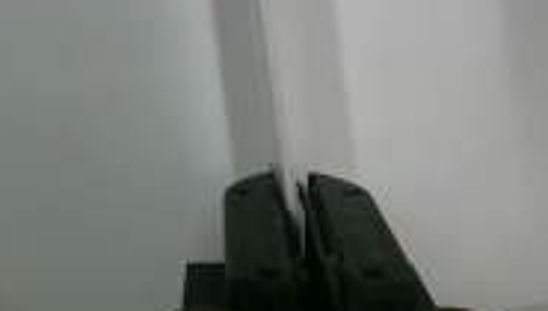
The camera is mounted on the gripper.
The depth of the tray at 57,99 is 6.5 inches.
The depth of the spot at 466,285 is 6.6 inches.
The depth of the spot at 510,28 is 6.7 inches.
The depth of the spot at 140,167 is 6.5 inches.
The depth of the spot at 69,191 is 6.4 inches.
The depth of the spot at 167,205 is 6.5 inches.
The camera depth at the spot at 45,28 is 6.5 inches.
The depth of the spot at 220,143 is 6.5 inches.
